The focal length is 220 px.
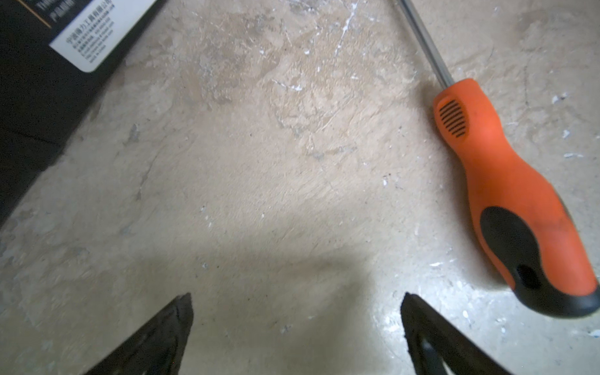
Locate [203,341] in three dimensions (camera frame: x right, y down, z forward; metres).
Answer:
(-0.051, 0.075, 0.115)

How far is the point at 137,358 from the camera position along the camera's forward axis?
0.212ft

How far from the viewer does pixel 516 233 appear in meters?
0.095

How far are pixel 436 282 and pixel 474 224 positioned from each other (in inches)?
1.36

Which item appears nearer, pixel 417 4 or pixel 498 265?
pixel 498 265

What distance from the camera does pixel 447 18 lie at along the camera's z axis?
13.7 centimetres

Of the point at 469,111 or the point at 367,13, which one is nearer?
the point at 469,111

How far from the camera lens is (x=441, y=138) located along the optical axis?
0.128 meters

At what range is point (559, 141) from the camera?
12.8cm

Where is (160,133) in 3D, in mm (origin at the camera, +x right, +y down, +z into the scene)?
(-82, -30, 128)

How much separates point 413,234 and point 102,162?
18.0cm

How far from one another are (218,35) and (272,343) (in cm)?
17.0

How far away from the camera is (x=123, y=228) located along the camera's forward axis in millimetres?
122

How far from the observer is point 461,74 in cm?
13.2

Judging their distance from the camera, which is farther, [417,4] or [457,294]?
[417,4]

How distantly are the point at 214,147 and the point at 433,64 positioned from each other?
13.3cm

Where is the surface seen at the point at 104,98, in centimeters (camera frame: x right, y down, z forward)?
(-11.8, -5.0, 13.0)

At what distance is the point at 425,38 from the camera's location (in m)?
0.128

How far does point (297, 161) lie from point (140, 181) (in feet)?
0.297

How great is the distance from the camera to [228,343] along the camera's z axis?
0.378 ft

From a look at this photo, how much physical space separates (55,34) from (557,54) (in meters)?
0.269
